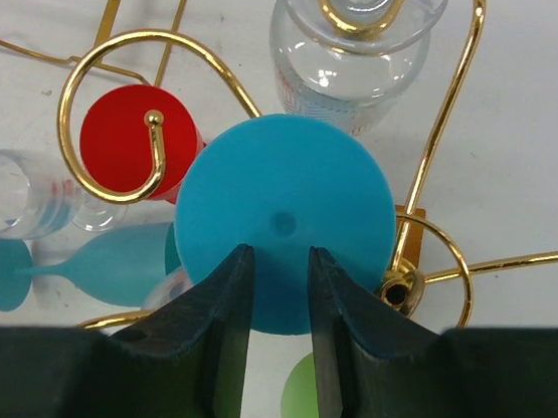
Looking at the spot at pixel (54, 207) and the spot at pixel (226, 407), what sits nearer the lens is the spot at pixel (226, 407).
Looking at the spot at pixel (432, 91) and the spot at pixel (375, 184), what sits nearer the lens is the spot at pixel (375, 184).
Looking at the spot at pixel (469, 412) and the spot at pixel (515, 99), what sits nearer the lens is the spot at pixel (469, 412).
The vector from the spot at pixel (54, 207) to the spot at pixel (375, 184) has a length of 26.6 cm.
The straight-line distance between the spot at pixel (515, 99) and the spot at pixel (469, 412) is 53.4 cm.
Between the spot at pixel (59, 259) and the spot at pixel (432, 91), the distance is 44.7 cm.
